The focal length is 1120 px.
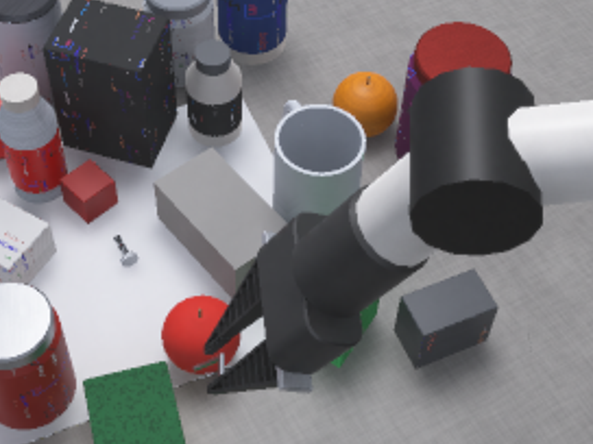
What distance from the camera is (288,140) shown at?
3.009 ft

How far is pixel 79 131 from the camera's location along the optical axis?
985 mm

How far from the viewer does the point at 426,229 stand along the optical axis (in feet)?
1.840

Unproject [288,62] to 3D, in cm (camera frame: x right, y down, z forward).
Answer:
(-0.7, -15.4, 107.9)

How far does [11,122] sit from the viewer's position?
0.896 m

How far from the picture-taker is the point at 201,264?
94.3 cm

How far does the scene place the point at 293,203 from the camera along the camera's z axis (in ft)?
2.955

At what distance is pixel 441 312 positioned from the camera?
864mm

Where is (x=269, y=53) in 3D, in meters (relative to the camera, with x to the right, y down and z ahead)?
(-0.026, -0.161, 1.069)

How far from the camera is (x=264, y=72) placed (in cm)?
107.0
